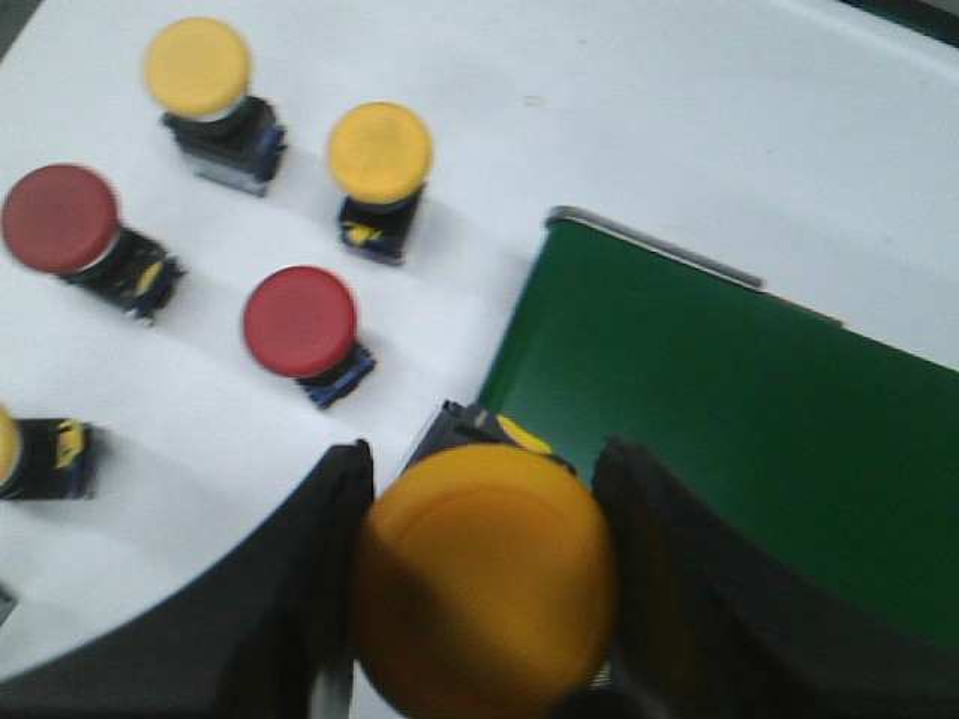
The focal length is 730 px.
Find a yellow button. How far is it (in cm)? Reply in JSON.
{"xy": [381, 146], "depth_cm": 26.0}
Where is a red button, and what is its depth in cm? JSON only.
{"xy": [62, 223], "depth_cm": 24.6}
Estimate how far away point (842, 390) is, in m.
0.258
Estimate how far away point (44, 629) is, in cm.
28.3
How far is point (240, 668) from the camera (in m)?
0.063
